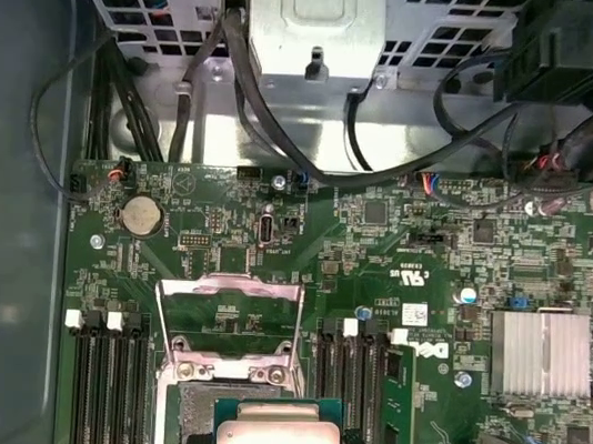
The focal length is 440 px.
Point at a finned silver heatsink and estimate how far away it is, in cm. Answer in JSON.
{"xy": [540, 349], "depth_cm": 21.9}
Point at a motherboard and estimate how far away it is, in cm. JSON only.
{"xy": [244, 282], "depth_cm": 22.8}
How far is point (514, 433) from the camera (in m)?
0.226
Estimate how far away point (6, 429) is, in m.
0.187
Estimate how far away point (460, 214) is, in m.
0.234
